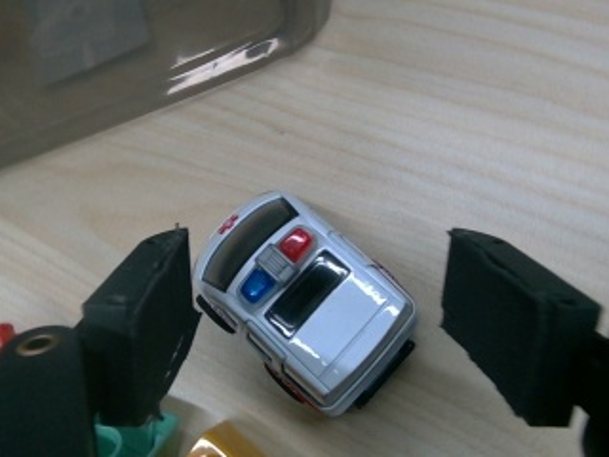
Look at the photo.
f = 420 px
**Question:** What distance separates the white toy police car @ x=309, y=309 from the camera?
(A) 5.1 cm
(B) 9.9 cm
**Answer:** (B) 9.9 cm

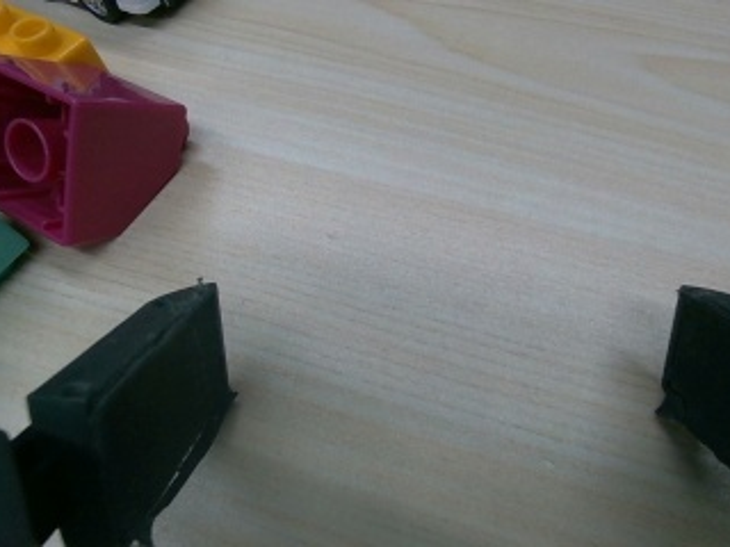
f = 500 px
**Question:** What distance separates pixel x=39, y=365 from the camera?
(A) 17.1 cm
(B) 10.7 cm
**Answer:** (B) 10.7 cm

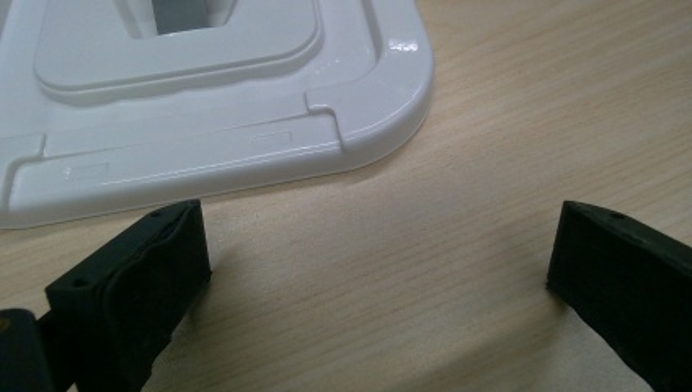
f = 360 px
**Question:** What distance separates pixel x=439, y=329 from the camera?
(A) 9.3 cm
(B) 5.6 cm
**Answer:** (A) 9.3 cm

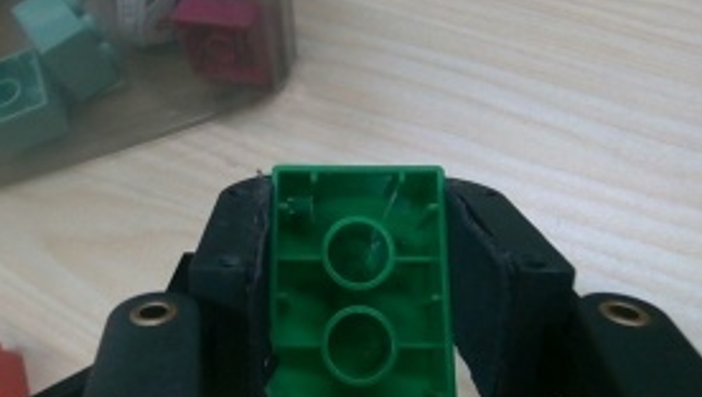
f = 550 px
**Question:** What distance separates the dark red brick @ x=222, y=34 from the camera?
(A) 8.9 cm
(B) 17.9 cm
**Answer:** (B) 17.9 cm

